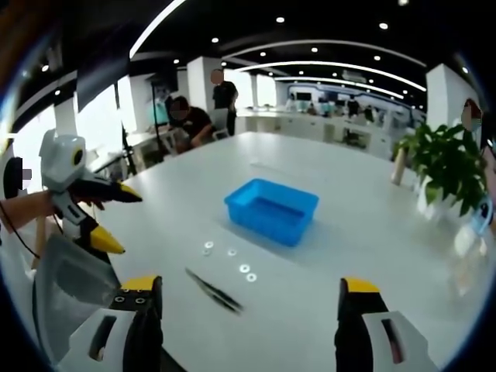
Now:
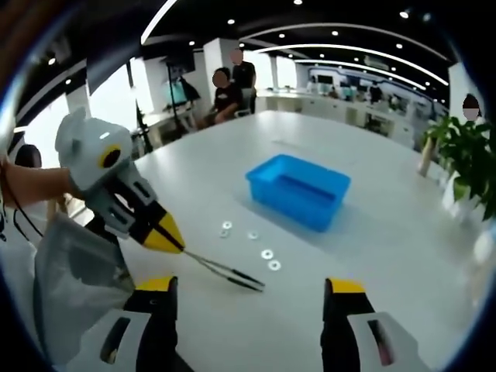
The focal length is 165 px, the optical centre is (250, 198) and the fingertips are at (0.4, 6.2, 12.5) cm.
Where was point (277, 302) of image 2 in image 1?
[255, 313]
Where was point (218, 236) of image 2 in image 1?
[201, 255]
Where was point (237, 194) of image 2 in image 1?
[217, 217]
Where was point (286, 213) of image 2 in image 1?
[260, 232]
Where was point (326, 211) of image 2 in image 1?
[297, 228]
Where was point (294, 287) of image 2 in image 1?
[270, 297]
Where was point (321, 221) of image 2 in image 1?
[292, 237]
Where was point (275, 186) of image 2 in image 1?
[250, 209]
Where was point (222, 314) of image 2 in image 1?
[206, 323]
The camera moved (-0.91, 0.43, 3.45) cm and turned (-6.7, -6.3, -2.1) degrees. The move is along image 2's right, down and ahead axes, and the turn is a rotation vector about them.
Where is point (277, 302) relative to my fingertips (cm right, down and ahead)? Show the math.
Match in image 1: (255, 313)
Lens distortion: too large to triangulate
Depth ≈ 17.3 cm
Right of the camera ≈ 3.3 cm
Down from the camera ≈ 12.9 cm
Offset = (right, down, depth) - fingertips = (3.3, 12.9, 17.3) - (0.4, 6.2, 12.5) = (2.9, 6.7, 4.8) cm
Between the fingers? no
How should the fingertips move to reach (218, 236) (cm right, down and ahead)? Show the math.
Match in image 1: (201, 255)
Lens distortion: small
Corrected for the turn = (201, 255) rotated by (6.7, 6.3, 2.1) degrees = (220, 232)
Shift in y = 232 - 236 = -4 px, too small to triangulate
Depth ≈ 26.3 cm
Right of the camera ≈ -5.3 cm
Down from the camera ≈ 6.3 cm
Offset = (right, down, depth) - fingertips = (-5.3, 6.3, 26.3) - (0.4, 6.2, 12.5) = (-5.7, 0.1, 13.8) cm
Between the fingers? no
